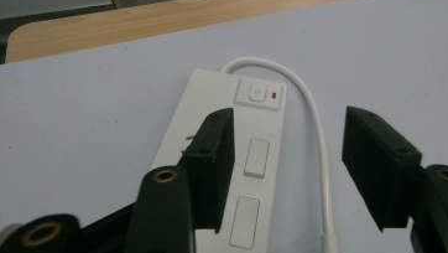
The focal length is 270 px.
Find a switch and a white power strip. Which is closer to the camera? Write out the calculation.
Switch: at (246, 208), depth ≈ 17.0 cm
White power strip: at (215, 91), depth ≈ 22.5 cm
Compare the depths: 17.0 < 22.5
Answer: switch
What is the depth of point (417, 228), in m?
0.070
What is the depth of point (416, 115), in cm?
26.0
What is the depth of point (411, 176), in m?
0.072
